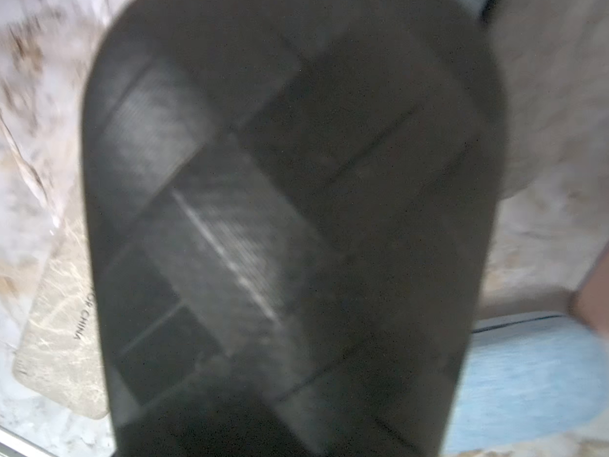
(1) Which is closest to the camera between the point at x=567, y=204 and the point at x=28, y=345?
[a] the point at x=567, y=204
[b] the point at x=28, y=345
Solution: b
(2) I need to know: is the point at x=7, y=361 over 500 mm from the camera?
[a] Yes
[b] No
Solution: b
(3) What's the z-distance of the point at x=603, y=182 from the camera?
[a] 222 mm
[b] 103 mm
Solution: a
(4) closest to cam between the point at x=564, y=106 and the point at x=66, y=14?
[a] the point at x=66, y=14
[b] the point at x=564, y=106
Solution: b
